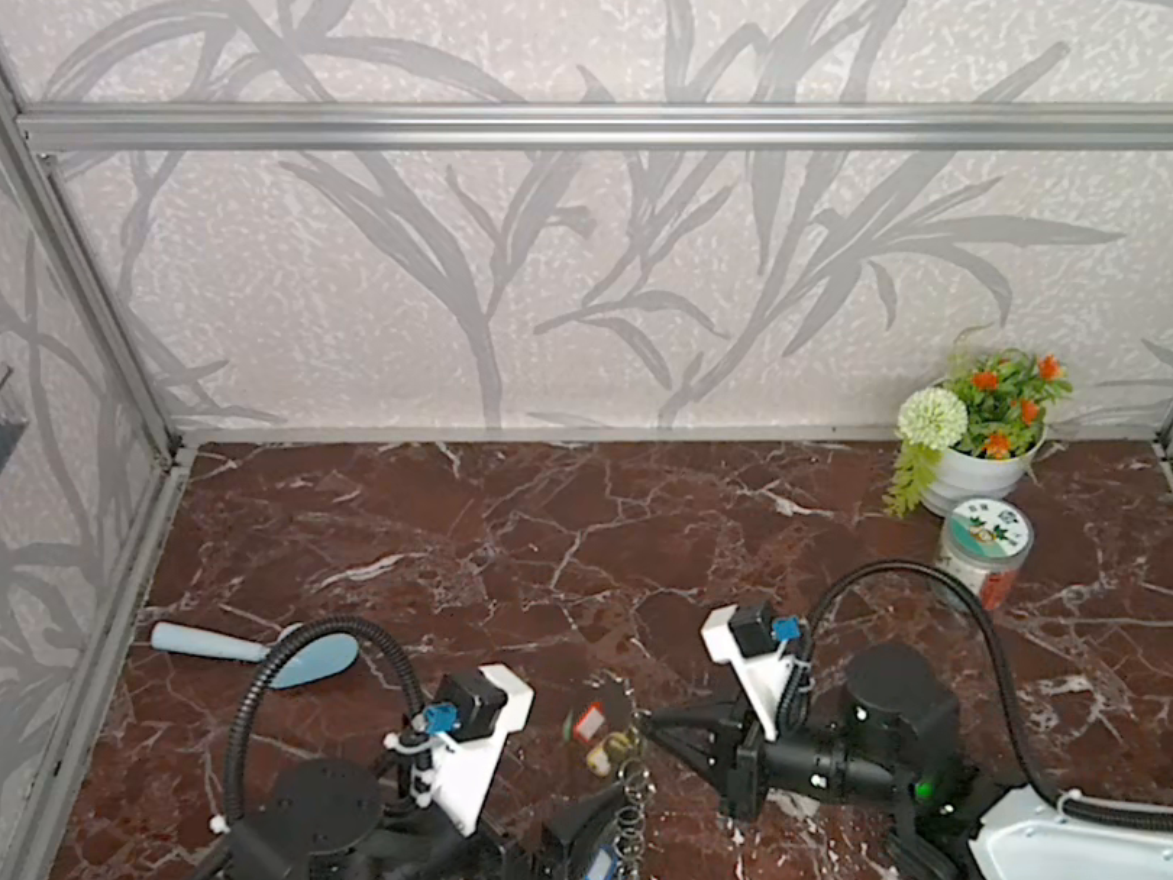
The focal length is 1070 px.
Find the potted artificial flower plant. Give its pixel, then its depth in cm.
(973, 432), 106.6 cm
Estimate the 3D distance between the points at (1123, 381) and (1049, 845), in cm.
80.0
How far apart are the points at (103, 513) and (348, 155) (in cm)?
48.3
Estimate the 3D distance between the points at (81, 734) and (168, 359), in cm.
42.5
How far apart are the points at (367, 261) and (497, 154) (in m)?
0.190
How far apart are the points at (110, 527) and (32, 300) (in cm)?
26.8
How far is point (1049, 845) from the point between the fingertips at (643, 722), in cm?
30.6
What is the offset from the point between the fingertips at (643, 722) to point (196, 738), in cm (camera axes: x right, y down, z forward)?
-41.2, 4.8, 18.3
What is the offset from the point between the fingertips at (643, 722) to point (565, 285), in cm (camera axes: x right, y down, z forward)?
-7.8, -40.6, 32.8
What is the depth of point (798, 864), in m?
0.916
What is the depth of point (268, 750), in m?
0.987
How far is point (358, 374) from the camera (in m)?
1.228
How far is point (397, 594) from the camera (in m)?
1.101
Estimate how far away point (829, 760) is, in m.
0.738
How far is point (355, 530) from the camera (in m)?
1.158
